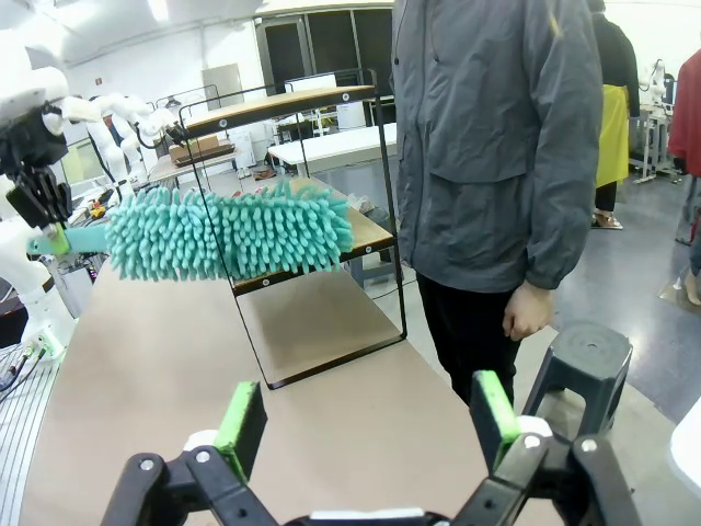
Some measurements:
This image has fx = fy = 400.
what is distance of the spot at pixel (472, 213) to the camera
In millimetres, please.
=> 604 millimetres
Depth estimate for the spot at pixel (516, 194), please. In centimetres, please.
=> 56.6 centimetres
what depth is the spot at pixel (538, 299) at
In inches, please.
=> 23.0 inches
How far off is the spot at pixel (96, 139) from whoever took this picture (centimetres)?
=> 191.0 centimetres
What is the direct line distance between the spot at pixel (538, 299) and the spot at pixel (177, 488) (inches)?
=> 23.9 inches
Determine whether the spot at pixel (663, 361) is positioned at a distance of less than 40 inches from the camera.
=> nope
